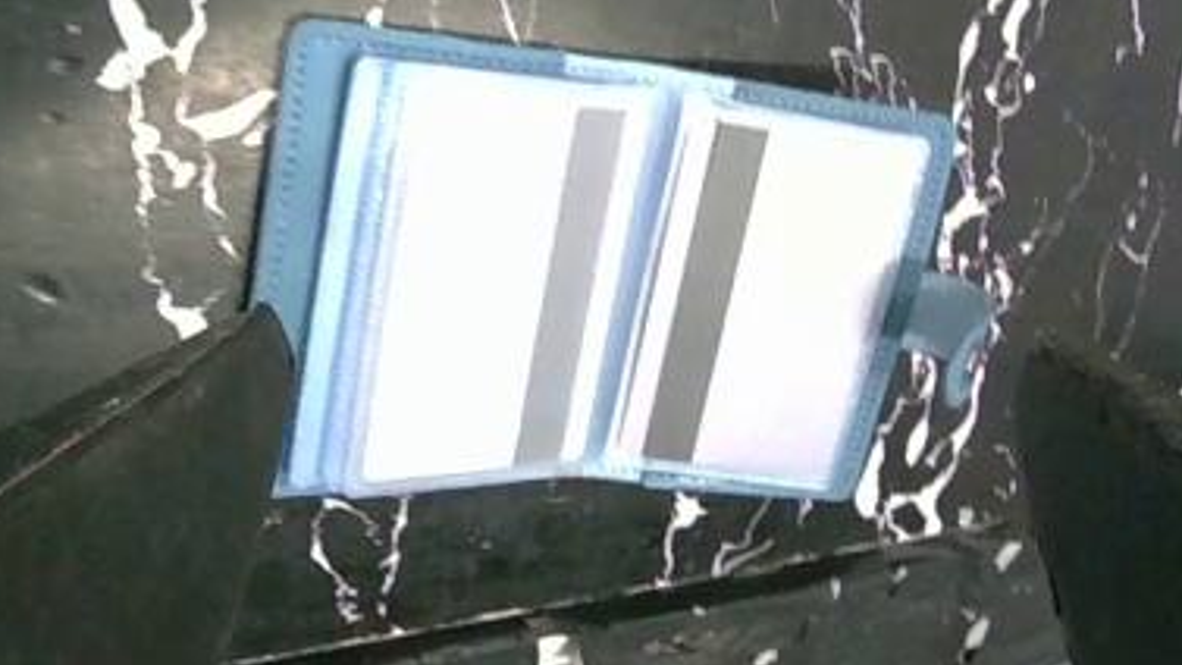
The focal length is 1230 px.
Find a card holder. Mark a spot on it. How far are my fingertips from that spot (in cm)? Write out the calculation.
Where the fingertips would meet: pixel (645, 338), depth ≈ 14.9 cm
Card holder: pixel (547, 265), depth ≈ 26.6 cm
Ahead = object depth - fingertip depth = 26.6 - 14.9 = 11.7 cm
Right of the fingertips ≈ -2.3 cm
Down from the fingertips ≈ -0.1 cm
Total distance = √(ahead² + right² + down²) = √(11.7² + (-2.3)² + (-0.1)²) = 11.9 cm
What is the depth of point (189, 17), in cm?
22.5
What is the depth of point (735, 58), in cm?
28.6
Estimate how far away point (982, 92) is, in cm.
33.0
